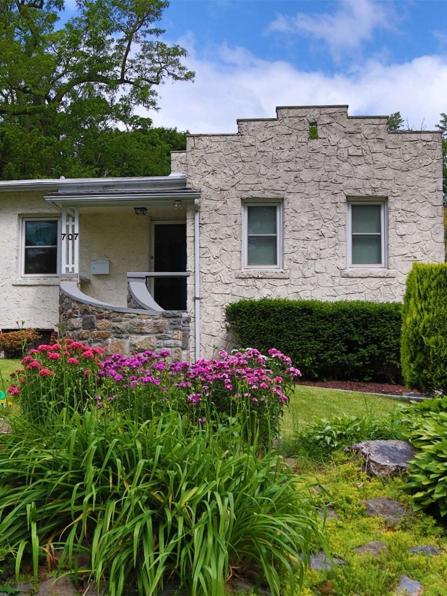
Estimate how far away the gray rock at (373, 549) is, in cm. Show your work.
Edges: (360, 553), (384, 543)
True span ≈ 15.2 cm
Apparent span = sqrt((384 - 360)^2 + (553 - 543)^2) = 26 px
Focal length ≈ 610 px
Depth = focal length * true span / apparent span = 610 * 15.2 / 26 = 356.6 cm
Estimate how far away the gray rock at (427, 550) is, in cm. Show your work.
Edges: (408, 550), (441, 550)
True span ≈ 18.8 cm
Apparent span = 441 - 408 = 33 px
Depth = focal length * true span / apparent span = 610 * 18.8 / 33 = 347.5 cm
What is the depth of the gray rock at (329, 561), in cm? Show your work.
Edges: (309, 562), (345, 562)
True span ≈ 19.5 cm
Apparent span = 345 - 309 = 36 px
Depth = focal length * true span / apparent span = 610 * 19.5 / 36 = 330.4 cm
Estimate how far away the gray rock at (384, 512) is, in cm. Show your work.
Edges: (364, 501), (402, 517)
True span ≈ 26.3 cm
Apparent span = sqrt((402 - 364)^2 + (517 - 501)^2) = 41 px
Depth = focal length * true span / apparent span = 610 * 26.3 / 41 = 391.3 cm
